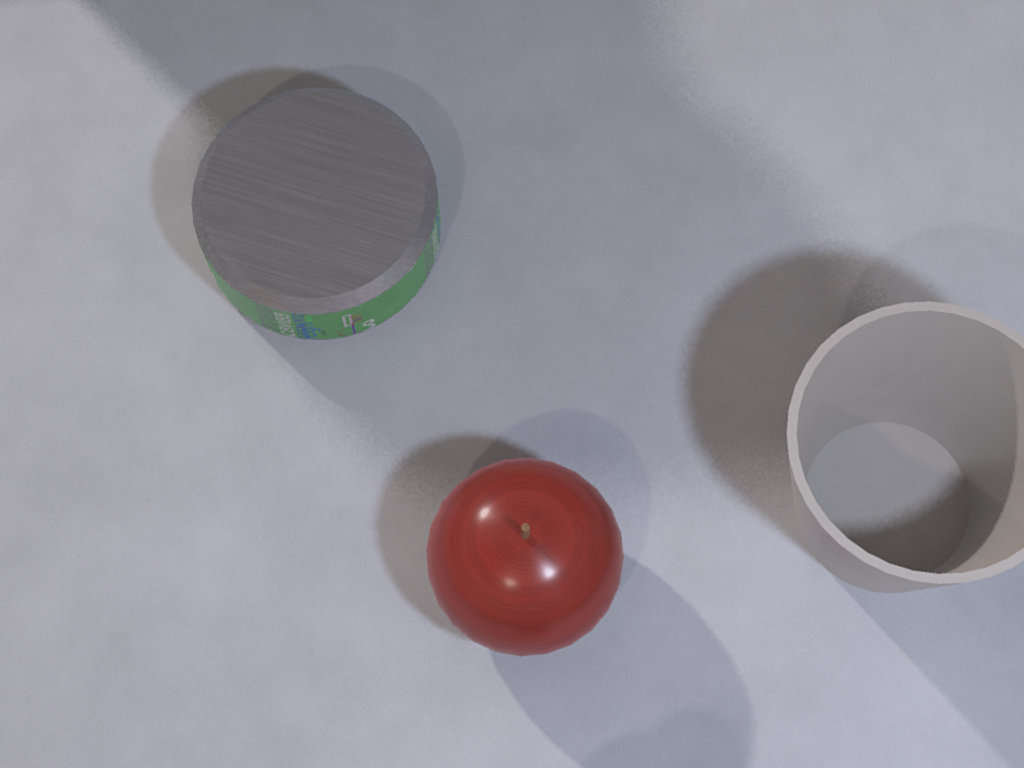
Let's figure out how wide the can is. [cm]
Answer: 8.4cm
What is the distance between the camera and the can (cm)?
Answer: 62.8cm
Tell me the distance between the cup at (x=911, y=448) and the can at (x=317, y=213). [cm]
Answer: 22.0cm
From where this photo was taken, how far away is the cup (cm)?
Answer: 63.4cm
